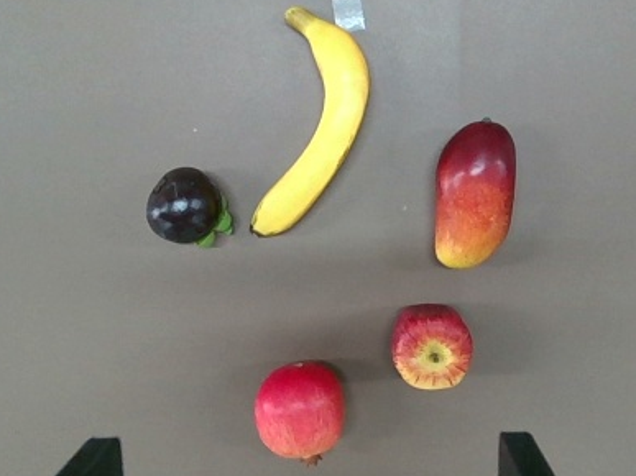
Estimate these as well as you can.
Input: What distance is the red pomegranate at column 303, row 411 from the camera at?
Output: 51.4 cm.
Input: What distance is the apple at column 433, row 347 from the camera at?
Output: 51.1 cm.
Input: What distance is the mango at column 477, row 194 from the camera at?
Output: 49.4 cm.
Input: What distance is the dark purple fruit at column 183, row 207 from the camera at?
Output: 50.3 cm.
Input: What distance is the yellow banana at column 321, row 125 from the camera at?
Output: 51.4 cm.
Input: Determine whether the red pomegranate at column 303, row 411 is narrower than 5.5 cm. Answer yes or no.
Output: No.
